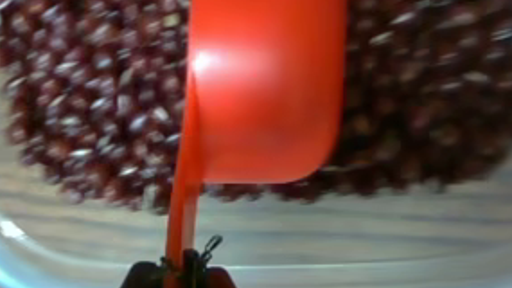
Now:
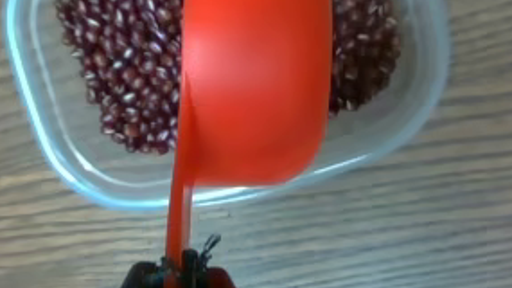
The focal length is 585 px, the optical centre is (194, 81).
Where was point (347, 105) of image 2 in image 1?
[430, 181]
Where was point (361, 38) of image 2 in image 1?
[474, 79]
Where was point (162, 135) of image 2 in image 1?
[128, 172]
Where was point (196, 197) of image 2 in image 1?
hidden
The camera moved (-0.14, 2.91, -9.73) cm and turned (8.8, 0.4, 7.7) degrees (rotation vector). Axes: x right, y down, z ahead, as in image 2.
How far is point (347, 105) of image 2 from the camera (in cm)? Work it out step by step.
Match in image 1: (430, 181)
Lens distortion: small
Without the rotation = (430, 181) rotated by (-8.8, -0.4, -7.7) degrees = (451, 242)
Shift in y = 242 - 105 = 137 px
Pixels from centre = 242 - 81 = 161 px
Depth = (focal length · move down - pixels from centre · move ahead) / shift = (585 · 2.91 - 161 · (-9.73)) / 137 = (1702.35 - (-1566.53)) / 137 = 3268.88 / 137 = 23.9 cm
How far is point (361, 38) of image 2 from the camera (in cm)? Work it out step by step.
Match in image 1: (474, 79)
Lens distortion: small
Without the rotation = (474, 79) rotated by (-8.8, -0.4, -7.7) degrees = (474, 131)
Shift in x = 474 - 361 = 113 px
Pixels from centre = 474 - 194 = 280 px
Depth = (focal length · move right - pixels from centre · move ahead) / shift = (585 · (-0.14) - 280 · (-9.73)) / 113 = (-81.9 - (-2724.4)) / 113 = 2642.5 / 113 = 23.4 cm
